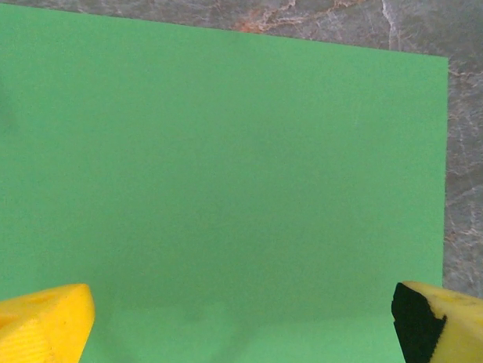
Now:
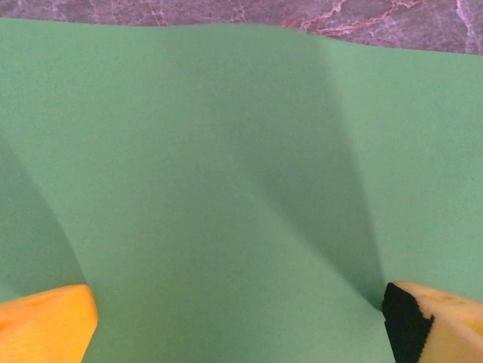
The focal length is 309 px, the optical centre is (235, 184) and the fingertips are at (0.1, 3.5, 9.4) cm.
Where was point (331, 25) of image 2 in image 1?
[287, 16]
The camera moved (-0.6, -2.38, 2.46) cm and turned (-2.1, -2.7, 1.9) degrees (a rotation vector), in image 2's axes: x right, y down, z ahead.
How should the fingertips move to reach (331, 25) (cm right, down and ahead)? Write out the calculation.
Same point in image 1: (287, 16)
Lens distortion: small
With the camera's turn undone = (287, 16) rotated by (2.1, 2.7, -1.9) degrees = (297, -2)
Shift in x = 297 - 331 = -34 px
Pixels from centre = 297 - 235 = 62 px
Depth = (focal length · move right - pixels from centre · move ahead) / shift = (309 · (-0.6) - 62 · 2.46) / (-34) = (-185.4 - 152.52) / (-34) = -337.92 / (-34) = 9.9 cm
Right of the camera = (x - centre x) · depth / focal length = (331 - 235) · 9.9 / 309 = 3.1 cm
Down from the camera = (y - centre y) · depth / focal length = (25 - 184) · 9.9 / 309 = -5.1 cm
From the fingertips = (right, down, depth) - fingertips = (3.1, -5.1, 9.9) - (0.1, 3.5, 9.4) = (3.0, -8.6, 0.5) cm
Is that point where the fingertips would close? no
